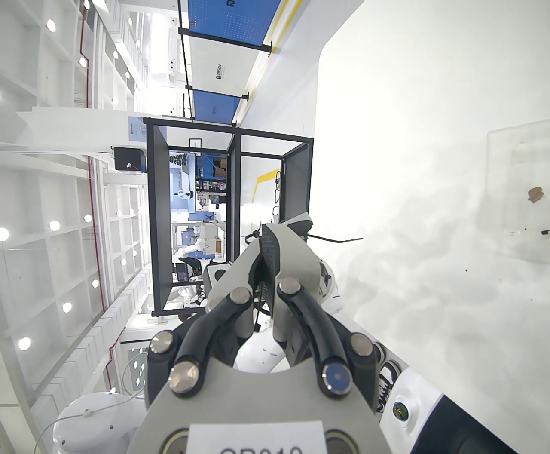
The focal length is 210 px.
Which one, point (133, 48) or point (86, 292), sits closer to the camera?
point (86, 292)

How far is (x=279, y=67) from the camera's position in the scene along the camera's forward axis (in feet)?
6.870

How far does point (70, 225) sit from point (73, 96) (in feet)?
6.707

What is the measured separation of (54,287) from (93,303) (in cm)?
108.8

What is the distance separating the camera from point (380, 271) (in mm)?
341

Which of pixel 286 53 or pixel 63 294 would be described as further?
pixel 63 294

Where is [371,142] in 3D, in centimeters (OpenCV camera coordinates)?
(18.0, -13.4, 36.1)

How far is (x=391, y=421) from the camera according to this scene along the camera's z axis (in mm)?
535

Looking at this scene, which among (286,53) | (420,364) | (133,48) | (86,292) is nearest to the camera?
(420,364)

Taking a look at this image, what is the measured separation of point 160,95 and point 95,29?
1.558m

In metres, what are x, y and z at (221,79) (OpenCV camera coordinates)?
(-0.648, -1.875, 2.726)

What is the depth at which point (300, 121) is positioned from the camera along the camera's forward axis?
1.711 metres

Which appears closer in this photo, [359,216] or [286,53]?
[359,216]

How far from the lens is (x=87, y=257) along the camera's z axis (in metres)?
3.668

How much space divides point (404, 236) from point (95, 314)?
207.39 inches

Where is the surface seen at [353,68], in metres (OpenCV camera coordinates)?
(0.172, -0.308, 0.409)

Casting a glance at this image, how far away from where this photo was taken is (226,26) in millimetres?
1798

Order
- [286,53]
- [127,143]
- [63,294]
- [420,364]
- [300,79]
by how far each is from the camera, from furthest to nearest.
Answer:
1. [63,294]
2. [127,143]
3. [286,53]
4. [300,79]
5. [420,364]

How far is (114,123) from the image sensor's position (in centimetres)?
261.4

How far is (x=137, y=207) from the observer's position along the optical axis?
16.578 feet

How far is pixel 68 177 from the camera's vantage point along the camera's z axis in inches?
126.07

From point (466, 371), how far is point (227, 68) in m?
3.157

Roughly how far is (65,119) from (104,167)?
1.676 metres
